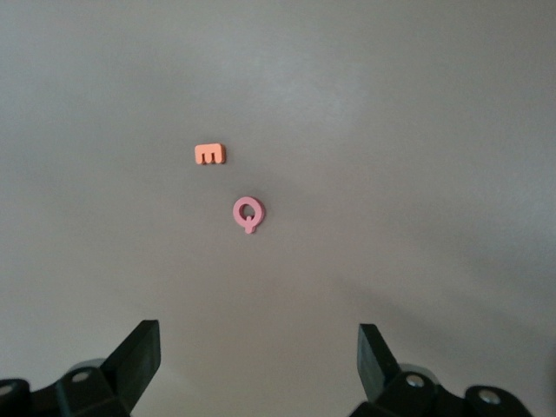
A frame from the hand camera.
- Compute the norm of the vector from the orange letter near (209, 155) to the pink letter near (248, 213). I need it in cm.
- About 7.4 cm, straight-line.
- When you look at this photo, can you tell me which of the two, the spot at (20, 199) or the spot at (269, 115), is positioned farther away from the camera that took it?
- The spot at (20, 199) is the more distant one.
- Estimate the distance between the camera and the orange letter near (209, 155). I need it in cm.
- Estimated at 35.8 cm.
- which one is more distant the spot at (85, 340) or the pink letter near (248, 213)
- My answer is the spot at (85, 340).
